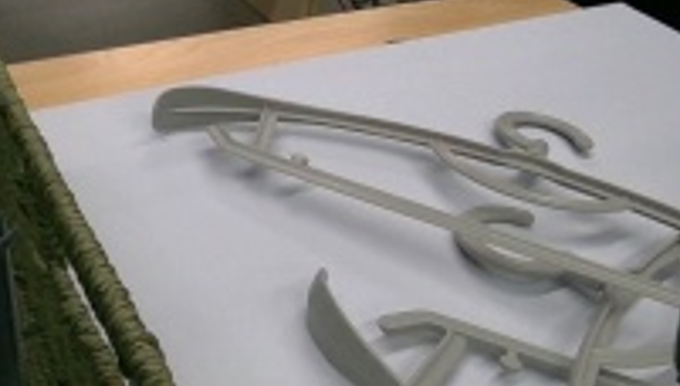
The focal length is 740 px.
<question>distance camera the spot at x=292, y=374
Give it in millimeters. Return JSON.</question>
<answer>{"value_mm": 311}</answer>
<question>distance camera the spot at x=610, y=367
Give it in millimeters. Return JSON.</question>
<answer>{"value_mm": 335}</answer>
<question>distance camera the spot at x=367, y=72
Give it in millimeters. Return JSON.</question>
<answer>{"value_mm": 542}</answer>
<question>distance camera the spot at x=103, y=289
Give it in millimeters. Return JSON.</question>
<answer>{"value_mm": 170}</answer>
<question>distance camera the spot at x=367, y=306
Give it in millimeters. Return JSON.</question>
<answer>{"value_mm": 351}</answer>
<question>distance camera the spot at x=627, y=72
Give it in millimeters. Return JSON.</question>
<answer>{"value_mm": 613}</answer>
